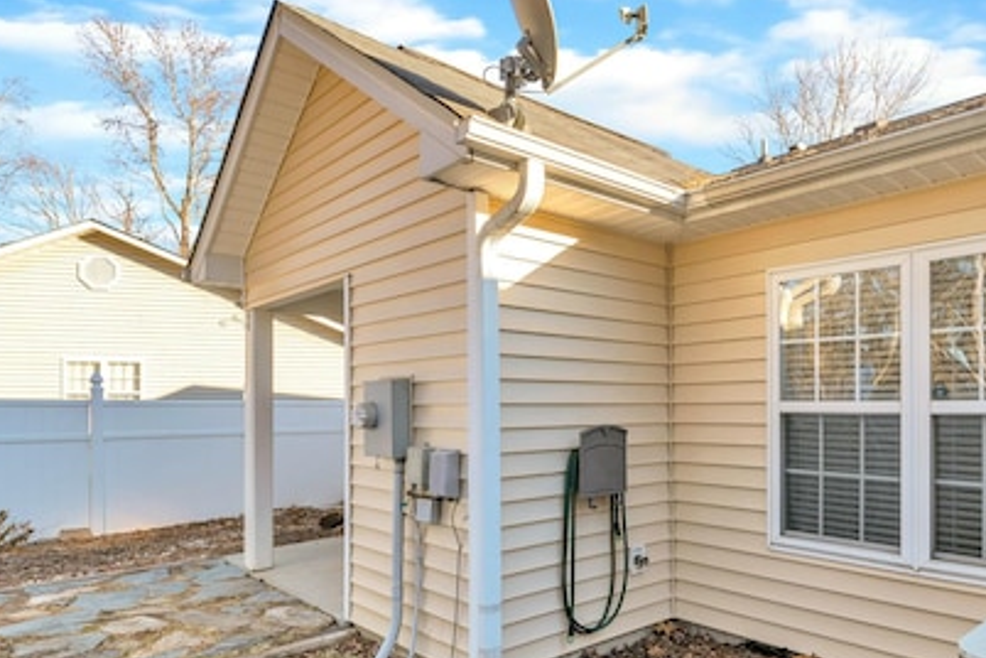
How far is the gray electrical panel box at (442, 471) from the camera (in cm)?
387.7
